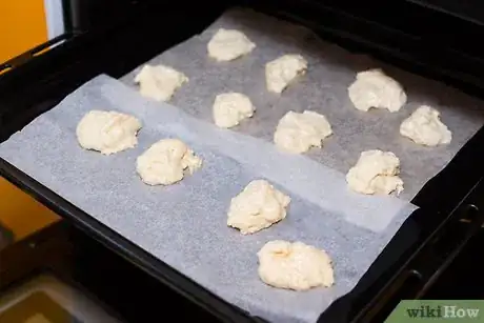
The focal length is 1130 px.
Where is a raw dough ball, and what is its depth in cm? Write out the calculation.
Location: (295, 265)
Edge pixels: (259, 259), (333, 273)
Span in the image = √((333 − 259)² + (273 − 259)²) = 75 px
True span ≈ 6.3 cm
Distance from the camera = focal length × true span ÷ span in the image = 1130 × 6.3 ÷ 75 = 94.9 cm
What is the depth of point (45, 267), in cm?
111.4
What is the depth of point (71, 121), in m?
1.119
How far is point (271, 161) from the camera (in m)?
1.079
